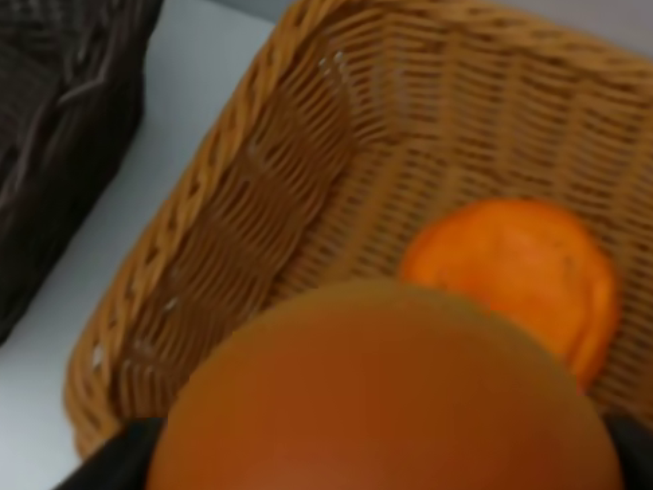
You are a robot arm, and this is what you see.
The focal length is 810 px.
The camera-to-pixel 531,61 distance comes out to 285 millimeters.
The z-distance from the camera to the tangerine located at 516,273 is 246 millimeters.
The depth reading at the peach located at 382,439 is 83 millimeters.
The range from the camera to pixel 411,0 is 291 millimeters.
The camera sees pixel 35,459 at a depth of 103 millimeters.
